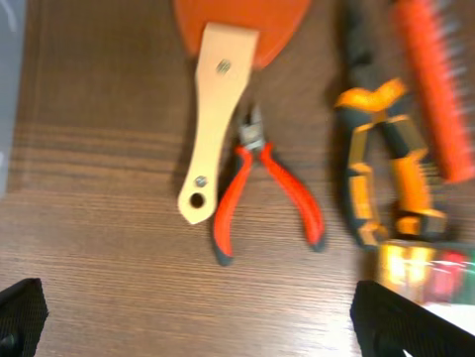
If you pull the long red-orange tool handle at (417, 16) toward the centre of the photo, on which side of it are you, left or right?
Left.
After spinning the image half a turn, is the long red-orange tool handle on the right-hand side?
No.
